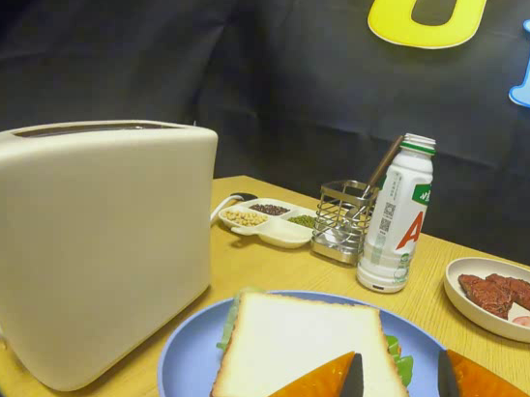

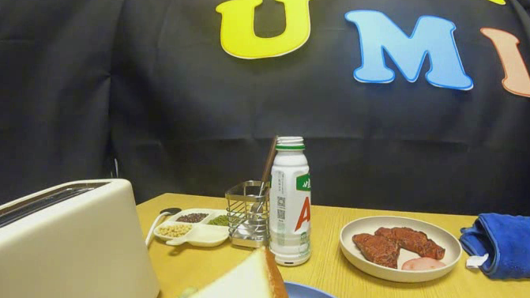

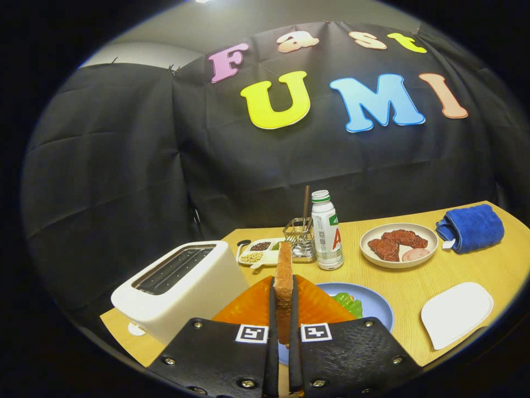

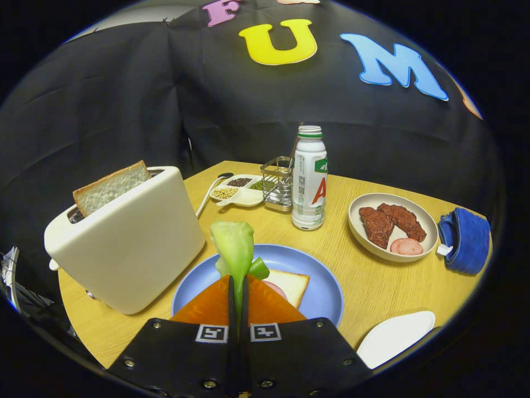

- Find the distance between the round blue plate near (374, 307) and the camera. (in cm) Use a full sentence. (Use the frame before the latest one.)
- The camera is separated from the round blue plate near (374, 307) by 20.6 cm.
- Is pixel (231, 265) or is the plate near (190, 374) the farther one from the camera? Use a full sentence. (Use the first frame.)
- Out of pixel (231, 265) and the plate near (190, 374), the one further from the camera is pixel (231, 265).
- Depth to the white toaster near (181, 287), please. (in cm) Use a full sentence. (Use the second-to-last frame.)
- The z-distance from the camera to the white toaster near (181, 287) is 16.5 cm.
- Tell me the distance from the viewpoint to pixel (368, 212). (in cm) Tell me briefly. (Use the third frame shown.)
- Along the camera's viewing axis, pixel (368, 212) is 62.3 cm out.
